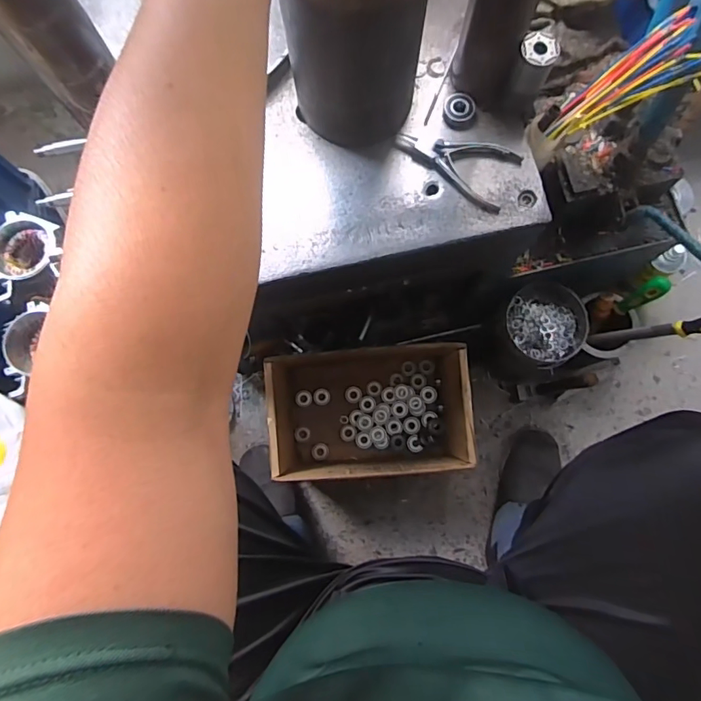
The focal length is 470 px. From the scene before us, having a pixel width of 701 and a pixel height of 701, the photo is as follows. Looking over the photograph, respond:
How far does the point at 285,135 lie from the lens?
536 millimetres

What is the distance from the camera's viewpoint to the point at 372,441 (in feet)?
2.87

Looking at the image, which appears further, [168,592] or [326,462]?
[326,462]

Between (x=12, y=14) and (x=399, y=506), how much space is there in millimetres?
824

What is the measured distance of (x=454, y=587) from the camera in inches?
18.17

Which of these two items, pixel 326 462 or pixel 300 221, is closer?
pixel 300 221

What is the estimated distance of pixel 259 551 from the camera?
494 millimetres

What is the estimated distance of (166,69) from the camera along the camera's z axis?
206mm

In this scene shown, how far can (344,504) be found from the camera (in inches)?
34.73

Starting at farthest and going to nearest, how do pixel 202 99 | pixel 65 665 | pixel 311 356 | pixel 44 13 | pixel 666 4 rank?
pixel 311 356, pixel 666 4, pixel 44 13, pixel 202 99, pixel 65 665

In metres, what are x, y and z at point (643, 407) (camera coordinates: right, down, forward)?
(0.564, 0.110, 0.905)

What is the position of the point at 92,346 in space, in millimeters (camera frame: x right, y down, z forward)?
(-97, -2, 177)

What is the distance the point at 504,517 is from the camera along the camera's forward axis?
0.81 m

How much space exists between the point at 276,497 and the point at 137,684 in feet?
2.19

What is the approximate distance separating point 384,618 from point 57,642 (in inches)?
12.23

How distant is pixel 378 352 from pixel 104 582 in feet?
1.95

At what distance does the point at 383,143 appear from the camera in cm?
52.9

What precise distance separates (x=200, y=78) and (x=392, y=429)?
0.72 meters

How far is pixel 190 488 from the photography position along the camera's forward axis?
0.20 metres

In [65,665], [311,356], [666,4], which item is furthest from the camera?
[311,356]

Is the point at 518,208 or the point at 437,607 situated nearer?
the point at 437,607

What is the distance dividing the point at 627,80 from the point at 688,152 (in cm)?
65.3

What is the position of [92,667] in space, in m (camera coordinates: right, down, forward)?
(-0.089, 0.109, 0.162)
